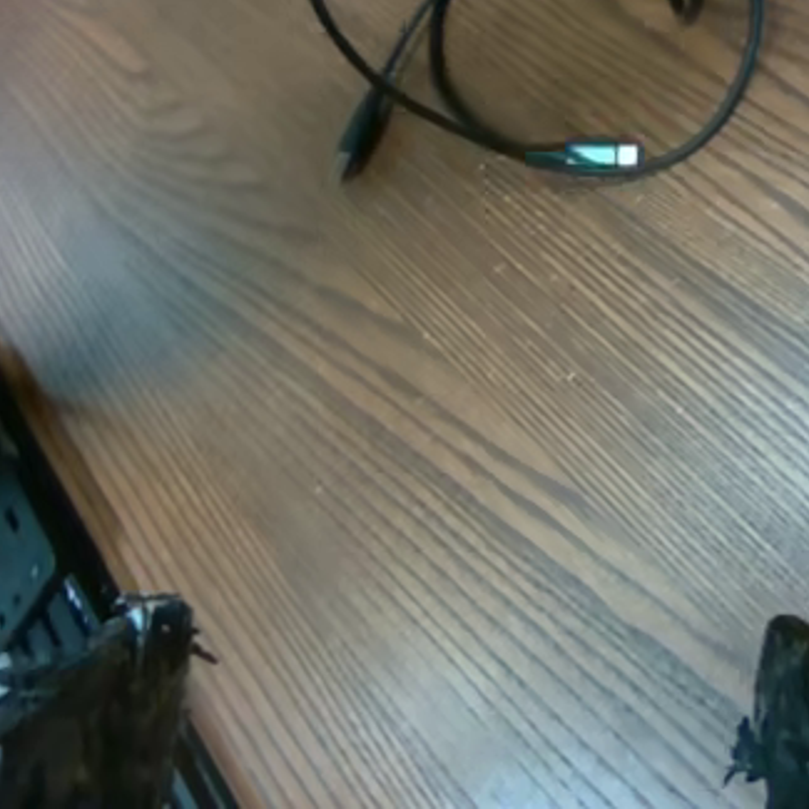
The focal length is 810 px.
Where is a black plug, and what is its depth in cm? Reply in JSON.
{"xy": [362, 138], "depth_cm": 36.7}
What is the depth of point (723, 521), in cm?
26.6
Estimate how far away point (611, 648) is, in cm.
27.7
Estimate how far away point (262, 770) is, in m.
0.342
